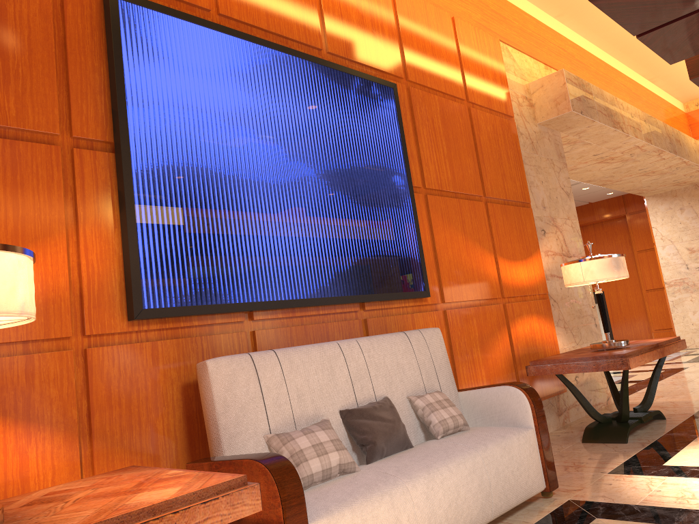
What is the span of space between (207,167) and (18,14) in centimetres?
95

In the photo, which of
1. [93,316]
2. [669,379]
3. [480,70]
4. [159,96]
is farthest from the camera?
[669,379]

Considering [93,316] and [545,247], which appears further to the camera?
[545,247]

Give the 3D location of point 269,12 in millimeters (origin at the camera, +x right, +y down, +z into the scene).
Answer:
(-454, -1274, 3420)

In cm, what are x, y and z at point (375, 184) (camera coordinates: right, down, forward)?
(16, -33, 370)

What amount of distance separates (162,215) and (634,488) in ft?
8.77

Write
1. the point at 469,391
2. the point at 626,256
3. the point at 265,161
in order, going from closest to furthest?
the point at 265,161 < the point at 469,391 < the point at 626,256

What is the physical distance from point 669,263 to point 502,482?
936cm

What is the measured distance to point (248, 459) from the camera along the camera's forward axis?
2.02 m

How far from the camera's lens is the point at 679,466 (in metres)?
3.35

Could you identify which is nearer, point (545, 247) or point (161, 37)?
point (161, 37)

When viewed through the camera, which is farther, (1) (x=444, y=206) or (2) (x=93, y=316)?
(1) (x=444, y=206)

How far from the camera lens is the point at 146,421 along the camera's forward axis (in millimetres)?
2402

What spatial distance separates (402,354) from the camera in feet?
10.4

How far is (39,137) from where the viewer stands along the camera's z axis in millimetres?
2359

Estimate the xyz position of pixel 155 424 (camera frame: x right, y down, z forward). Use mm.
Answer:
(-776, 750, 2427)

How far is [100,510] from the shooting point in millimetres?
1511

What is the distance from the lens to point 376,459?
2.64m

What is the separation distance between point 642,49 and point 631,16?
3.37 metres

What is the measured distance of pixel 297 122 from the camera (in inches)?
131

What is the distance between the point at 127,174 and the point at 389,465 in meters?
1.63

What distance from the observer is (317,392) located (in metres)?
2.68

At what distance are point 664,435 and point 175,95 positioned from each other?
12.5ft
